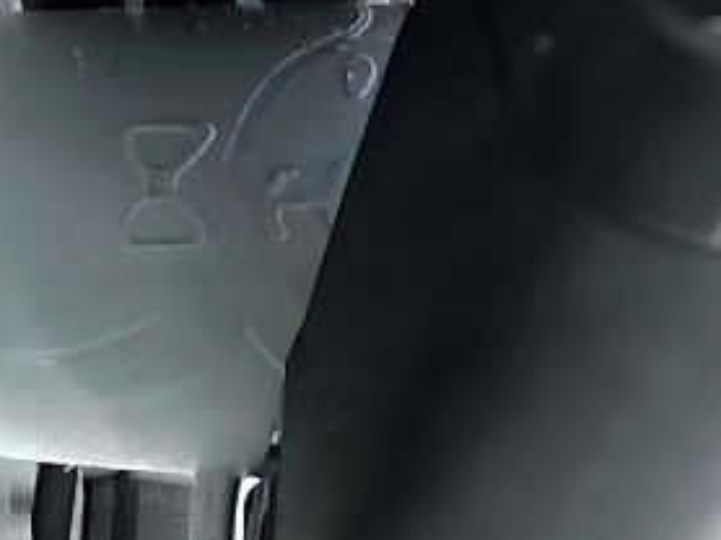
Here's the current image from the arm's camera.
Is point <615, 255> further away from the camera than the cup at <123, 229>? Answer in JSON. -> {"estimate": false}
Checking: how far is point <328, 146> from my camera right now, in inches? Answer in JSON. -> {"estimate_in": 3.1}
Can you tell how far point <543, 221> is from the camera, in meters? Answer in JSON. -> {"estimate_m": 0.046}
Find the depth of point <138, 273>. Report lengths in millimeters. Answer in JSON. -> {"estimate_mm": 80}
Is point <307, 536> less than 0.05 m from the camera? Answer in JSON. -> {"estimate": false}
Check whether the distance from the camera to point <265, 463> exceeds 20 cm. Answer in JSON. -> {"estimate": false}
